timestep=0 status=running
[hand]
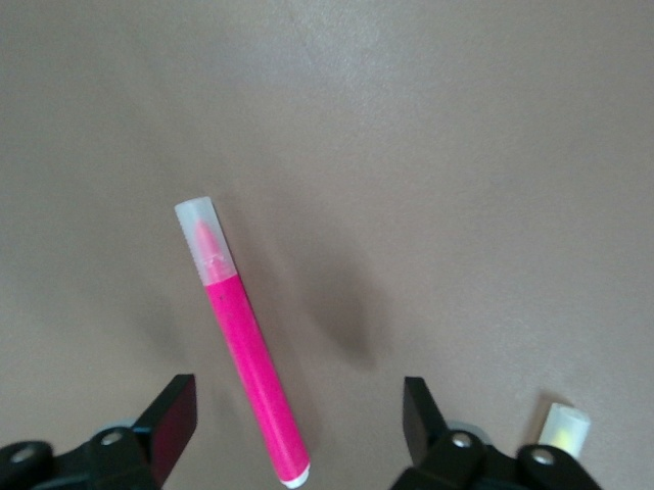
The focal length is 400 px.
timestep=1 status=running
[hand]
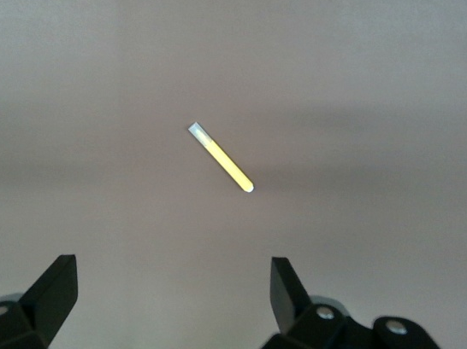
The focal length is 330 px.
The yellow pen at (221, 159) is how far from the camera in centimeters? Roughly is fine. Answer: It's roughly 48cm from the lens.
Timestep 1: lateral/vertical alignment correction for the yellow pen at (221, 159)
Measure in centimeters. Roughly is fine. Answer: Roughly 5cm right and 0cm up.
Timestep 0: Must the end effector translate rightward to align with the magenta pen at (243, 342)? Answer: nope
